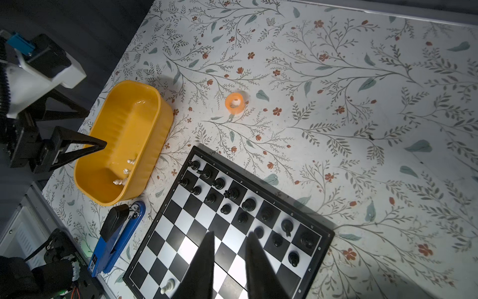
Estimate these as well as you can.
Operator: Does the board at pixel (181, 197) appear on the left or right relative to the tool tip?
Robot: For the board at pixel (181, 197), it's left.
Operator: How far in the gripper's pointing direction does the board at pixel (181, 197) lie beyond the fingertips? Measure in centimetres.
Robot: 19.3 cm in the pointing direction.
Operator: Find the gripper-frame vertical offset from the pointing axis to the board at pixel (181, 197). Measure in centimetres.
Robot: Go 14.6 cm down.
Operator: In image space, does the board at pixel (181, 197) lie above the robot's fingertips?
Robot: Yes.
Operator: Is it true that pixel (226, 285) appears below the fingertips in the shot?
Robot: Yes.
